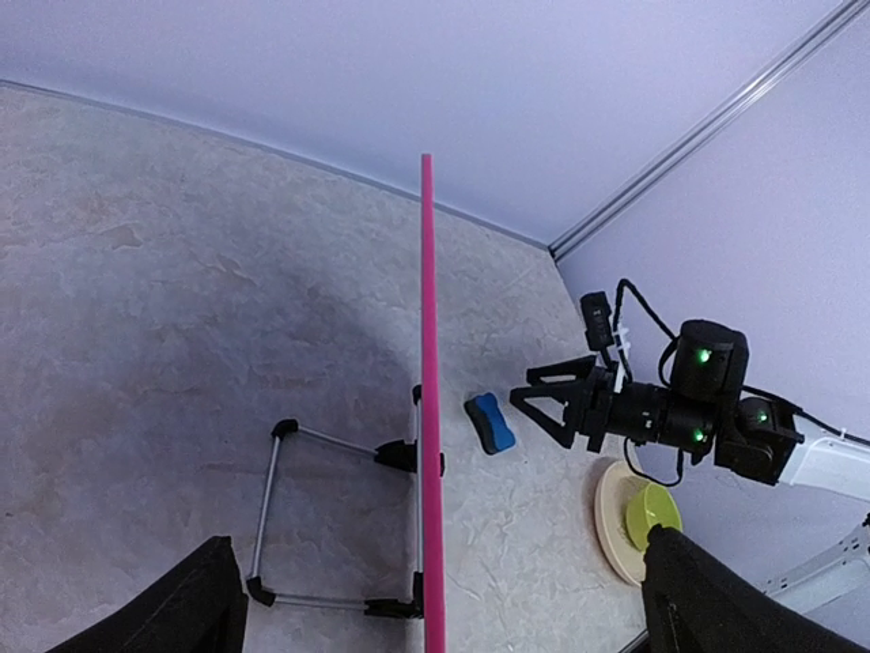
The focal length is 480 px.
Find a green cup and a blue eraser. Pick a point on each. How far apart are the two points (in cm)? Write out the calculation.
Green cup: pixel (654, 506), depth ≈ 65.5 cm
Blue eraser: pixel (496, 438), depth ≈ 53.4 cm
Offset in the image plane ≈ 30.8 cm
Depth offset = 65.5 - 53.4 = 12.1 cm
Straight-line distance = sqrt(offset in the image plane^2 + depth offset^2) = sqrt(30.8^2 + 12.1^2) = 33.1 cm
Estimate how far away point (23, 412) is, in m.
0.250
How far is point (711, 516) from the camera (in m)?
0.715
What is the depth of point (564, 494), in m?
0.586
